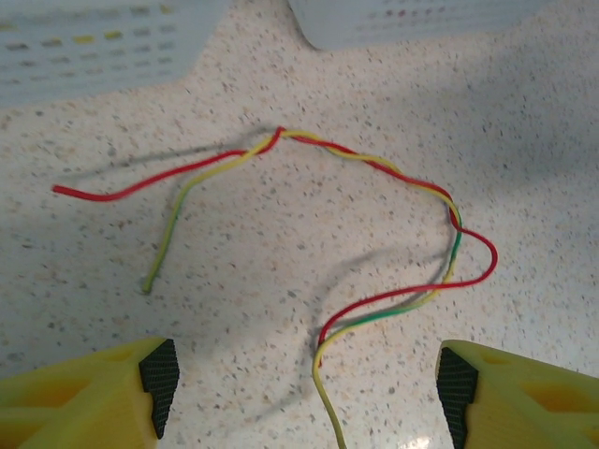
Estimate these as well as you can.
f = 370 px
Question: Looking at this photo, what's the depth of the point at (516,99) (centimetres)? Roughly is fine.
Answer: That's 29 cm.

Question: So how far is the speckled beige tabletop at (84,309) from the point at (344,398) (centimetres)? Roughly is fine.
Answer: It's about 13 cm.

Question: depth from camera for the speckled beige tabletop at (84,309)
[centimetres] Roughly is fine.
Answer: Roughly 16 cm from the viewpoint.

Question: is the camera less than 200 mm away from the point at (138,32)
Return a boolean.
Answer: true

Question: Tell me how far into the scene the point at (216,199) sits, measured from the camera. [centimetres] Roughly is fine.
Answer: It's 19 cm away.

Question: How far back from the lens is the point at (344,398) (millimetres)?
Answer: The point at (344,398) sits about 184 mm away.

